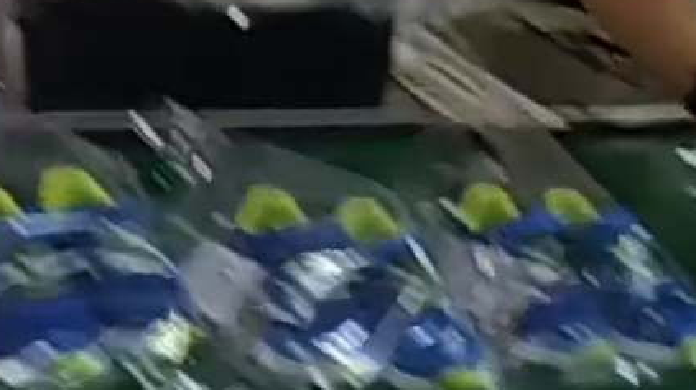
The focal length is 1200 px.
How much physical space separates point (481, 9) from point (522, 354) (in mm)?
873

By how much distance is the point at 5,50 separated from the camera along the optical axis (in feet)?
3.766

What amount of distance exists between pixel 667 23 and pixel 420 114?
23.3cm

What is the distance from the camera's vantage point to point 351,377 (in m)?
0.755

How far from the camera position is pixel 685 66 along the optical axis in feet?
3.407

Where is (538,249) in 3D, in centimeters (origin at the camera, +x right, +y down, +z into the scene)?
(13.8, 3.9, 87.7)

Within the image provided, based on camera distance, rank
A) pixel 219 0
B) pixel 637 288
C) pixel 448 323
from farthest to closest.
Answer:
pixel 219 0, pixel 637 288, pixel 448 323

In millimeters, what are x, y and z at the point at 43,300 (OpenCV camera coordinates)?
(-203, 70, 790)

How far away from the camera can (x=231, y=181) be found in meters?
0.945

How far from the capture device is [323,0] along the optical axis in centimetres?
107.0

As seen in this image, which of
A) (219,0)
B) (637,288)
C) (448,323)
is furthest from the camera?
(219,0)

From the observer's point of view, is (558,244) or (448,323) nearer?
(448,323)

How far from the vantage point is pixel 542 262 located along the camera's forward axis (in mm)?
861

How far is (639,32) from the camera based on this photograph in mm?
1081

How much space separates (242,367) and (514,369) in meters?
0.191

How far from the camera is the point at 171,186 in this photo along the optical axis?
2.999 ft

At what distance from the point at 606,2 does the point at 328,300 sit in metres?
0.480

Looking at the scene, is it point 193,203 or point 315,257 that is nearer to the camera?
point 315,257

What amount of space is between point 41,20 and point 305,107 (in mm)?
268

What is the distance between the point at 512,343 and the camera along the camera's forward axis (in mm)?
838

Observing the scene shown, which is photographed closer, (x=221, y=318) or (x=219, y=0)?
(x=221, y=318)

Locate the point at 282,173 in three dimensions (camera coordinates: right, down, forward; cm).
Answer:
(-5.2, -1.7, 93.8)

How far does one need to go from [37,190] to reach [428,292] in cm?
30.2
